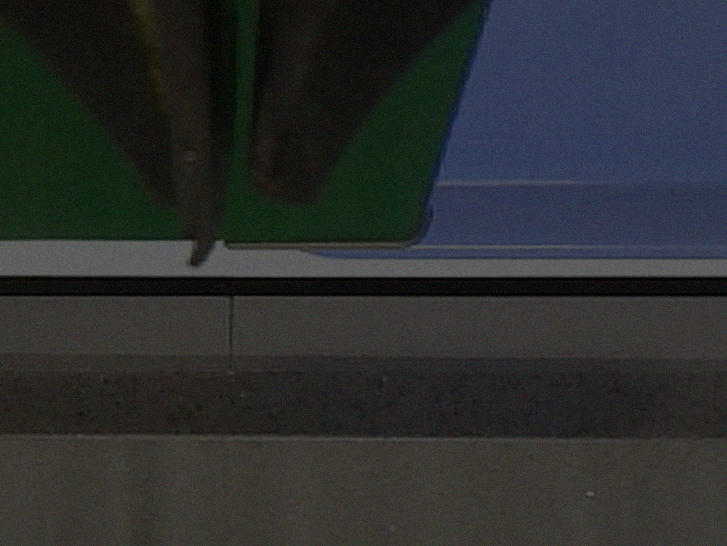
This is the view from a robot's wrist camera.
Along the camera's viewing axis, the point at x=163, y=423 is 59.0 cm out.
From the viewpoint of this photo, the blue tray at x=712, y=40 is 46.0 cm away.
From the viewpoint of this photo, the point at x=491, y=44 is 45.2 cm away.
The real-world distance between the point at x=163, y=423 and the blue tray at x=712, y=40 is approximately 31.7 cm.
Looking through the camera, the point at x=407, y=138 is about 39.0 cm away.
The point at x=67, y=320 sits 61.4 cm from the camera.
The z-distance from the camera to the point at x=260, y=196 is 42.1 cm.
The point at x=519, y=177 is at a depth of 54.3 cm.
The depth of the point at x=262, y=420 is 59.6 cm.
